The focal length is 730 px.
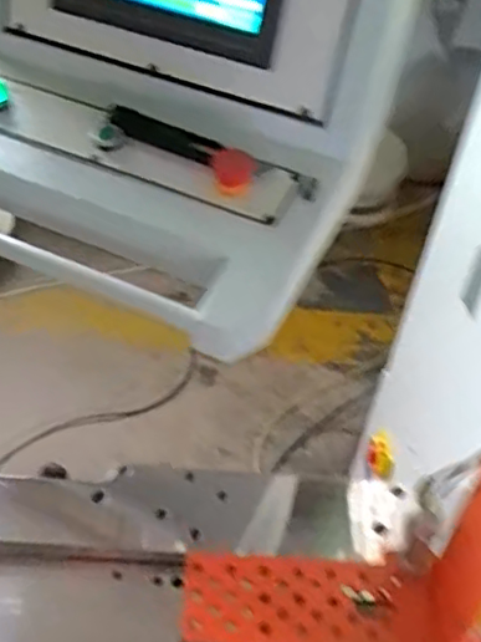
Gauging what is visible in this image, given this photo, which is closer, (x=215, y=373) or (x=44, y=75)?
(x=44, y=75)

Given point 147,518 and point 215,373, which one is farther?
point 215,373

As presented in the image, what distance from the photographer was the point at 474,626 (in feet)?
2.033

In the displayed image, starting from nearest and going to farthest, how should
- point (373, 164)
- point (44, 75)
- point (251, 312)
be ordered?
point (251, 312) → point (44, 75) → point (373, 164)

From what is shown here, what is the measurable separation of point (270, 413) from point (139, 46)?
1447mm

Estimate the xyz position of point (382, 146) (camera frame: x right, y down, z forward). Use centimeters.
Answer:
(51.4, -63.6, 263.5)

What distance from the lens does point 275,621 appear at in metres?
0.657

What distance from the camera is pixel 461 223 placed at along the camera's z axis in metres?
1.113

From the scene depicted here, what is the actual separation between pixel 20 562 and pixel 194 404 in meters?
1.373

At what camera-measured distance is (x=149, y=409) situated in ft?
6.964

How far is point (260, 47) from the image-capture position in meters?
0.752

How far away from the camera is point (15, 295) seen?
2.302m

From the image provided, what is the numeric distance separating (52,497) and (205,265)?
29.2 centimetres

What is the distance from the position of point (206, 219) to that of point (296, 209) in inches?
3.49

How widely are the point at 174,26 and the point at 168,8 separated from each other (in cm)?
2.0

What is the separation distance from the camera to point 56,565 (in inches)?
29.38

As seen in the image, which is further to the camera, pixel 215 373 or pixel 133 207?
pixel 215 373

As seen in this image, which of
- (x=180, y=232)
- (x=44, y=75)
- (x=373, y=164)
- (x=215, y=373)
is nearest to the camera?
(x=180, y=232)

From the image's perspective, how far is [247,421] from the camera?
6.795ft

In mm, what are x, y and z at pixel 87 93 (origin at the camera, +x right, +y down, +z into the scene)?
(-175, -259, 816)

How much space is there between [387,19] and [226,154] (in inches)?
8.30

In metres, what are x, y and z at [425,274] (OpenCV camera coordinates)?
(0.313, -0.081, 1.250)

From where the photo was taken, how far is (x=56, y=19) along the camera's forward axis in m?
0.782
